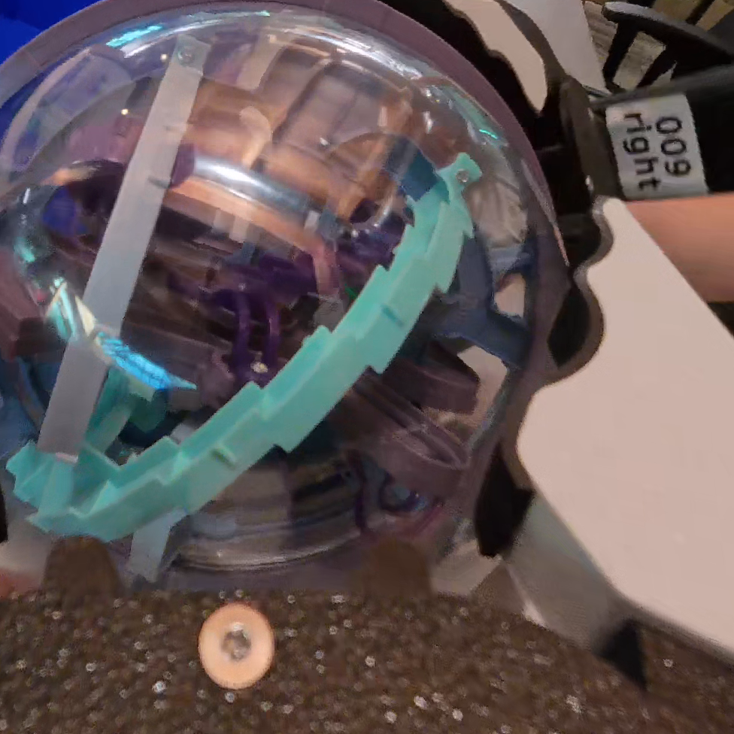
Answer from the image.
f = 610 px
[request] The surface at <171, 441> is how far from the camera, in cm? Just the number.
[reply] 10.9
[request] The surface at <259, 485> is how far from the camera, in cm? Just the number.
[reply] 12.5
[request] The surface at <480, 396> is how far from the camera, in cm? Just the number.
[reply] 13.6
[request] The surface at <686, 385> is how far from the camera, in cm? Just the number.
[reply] 9.2
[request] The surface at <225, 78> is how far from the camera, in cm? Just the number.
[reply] 10.9
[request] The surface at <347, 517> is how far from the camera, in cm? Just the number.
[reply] 13.4
